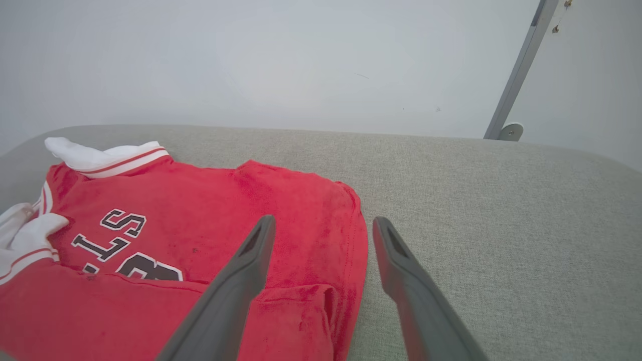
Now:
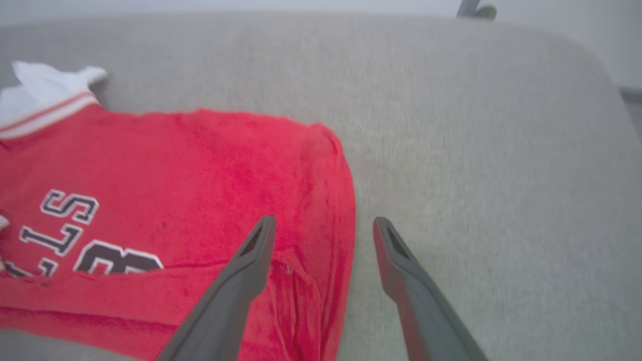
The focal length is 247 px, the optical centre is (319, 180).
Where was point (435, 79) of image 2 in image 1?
[485, 202]
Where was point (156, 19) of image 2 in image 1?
[214, 131]
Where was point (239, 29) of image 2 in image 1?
[286, 145]
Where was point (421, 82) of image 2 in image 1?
[471, 205]
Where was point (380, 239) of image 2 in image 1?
on the gripper
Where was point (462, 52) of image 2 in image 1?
[508, 172]
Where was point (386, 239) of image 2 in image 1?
on the gripper
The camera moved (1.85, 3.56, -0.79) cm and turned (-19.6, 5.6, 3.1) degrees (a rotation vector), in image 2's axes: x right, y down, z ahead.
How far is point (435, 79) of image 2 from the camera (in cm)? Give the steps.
In image 1: (485, 202)
Lens distortion: small
With the camera's turn undone = (485, 202) rotated by (19.6, -5.6, -3.1) degrees = (455, 109)
Parallax in y = 109 - 79 = 30 px
Pixels from centre = 109 - 180 = -71 px
Depth = (focal length * move down - pixels from centre * move ahead) / parallax = (247 * 3.56 - (-71) * (-0.79)) / 30 = (879.32 - 56.09) / 30 = 823.23 / 30 = 27.4 cm
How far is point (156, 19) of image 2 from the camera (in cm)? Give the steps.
In image 1: (214, 131)
Lens distortion: too large to triangulate
Depth ≈ 34.8 cm
